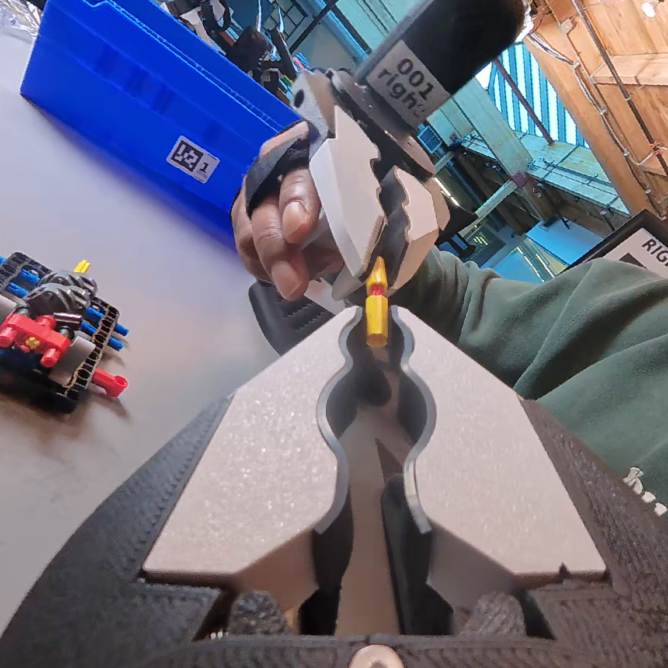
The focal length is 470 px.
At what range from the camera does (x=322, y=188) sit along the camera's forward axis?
0.18 metres

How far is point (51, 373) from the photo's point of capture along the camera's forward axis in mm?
214

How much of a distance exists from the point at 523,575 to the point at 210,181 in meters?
0.49

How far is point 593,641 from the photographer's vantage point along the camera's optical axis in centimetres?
5.2

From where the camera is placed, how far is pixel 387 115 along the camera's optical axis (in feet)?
0.87

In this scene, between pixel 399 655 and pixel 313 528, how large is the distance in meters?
0.02

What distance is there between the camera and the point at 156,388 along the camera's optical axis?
272 millimetres

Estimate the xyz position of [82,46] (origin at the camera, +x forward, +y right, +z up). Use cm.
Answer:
(40.1, -19.4, 22.3)

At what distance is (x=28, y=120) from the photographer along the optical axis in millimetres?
396

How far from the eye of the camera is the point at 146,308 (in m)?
0.32

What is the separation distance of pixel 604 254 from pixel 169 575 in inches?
35.50

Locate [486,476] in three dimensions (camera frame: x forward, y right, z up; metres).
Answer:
(0.076, 0.026, -0.024)

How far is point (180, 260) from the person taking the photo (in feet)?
1.35

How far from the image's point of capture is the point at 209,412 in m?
0.09

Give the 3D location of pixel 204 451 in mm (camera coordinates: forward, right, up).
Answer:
(85, -22, -21)

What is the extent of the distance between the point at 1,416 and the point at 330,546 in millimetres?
179
